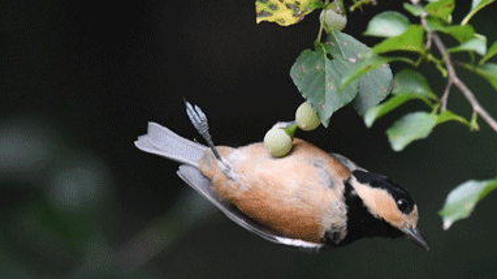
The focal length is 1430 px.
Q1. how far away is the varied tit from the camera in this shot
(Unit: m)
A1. Looks like 0.672 metres.

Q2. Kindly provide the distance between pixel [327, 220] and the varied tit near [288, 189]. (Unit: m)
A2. Around 0.024 metres.

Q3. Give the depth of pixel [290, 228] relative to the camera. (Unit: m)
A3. About 0.681 metres.

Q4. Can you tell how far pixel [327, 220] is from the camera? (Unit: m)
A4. I'd estimate 0.679 metres.

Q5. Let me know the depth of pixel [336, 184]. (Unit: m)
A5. About 0.684 metres.

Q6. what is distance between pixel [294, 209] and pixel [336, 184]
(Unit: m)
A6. My estimate is 0.025 metres.

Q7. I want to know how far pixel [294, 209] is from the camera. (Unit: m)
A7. Estimated at 0.673 metres.

